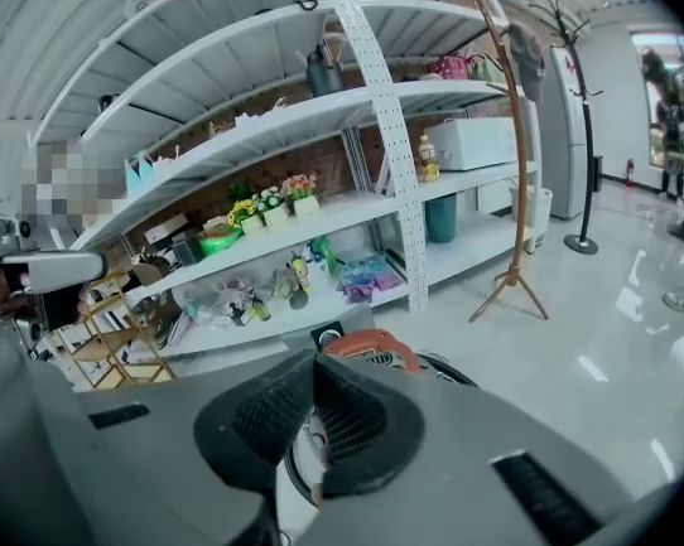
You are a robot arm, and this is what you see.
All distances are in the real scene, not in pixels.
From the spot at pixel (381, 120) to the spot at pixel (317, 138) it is 611 millimeters.
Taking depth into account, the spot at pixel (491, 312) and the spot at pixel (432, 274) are 362 millimeters apart.
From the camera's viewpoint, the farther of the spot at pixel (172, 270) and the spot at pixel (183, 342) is the spot at pixel (183, 342).
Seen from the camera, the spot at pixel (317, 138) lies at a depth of 1016 millimeters.
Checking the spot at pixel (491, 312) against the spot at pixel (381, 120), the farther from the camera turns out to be the spot at pixel (491, 312).
